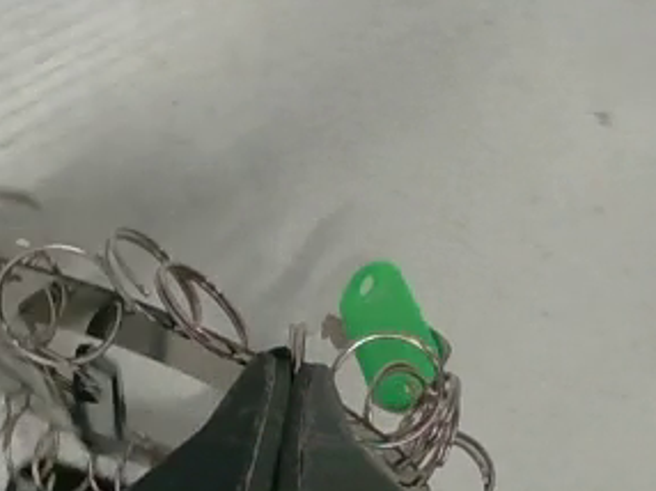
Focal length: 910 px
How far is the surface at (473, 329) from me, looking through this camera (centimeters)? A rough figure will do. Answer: The surface at (473, 329) sits about 30 centimeters away.
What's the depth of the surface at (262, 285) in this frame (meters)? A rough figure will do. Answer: The surface at (262, 285) sits about 0.28 meters away.
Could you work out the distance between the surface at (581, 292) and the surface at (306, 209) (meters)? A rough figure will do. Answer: Around 0.10 meters.
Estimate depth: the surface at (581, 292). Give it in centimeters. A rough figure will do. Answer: Roughly 31 centimeters.
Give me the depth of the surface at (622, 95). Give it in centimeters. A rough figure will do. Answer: 31 centimeters or so.
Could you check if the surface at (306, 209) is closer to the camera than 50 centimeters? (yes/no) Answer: yes
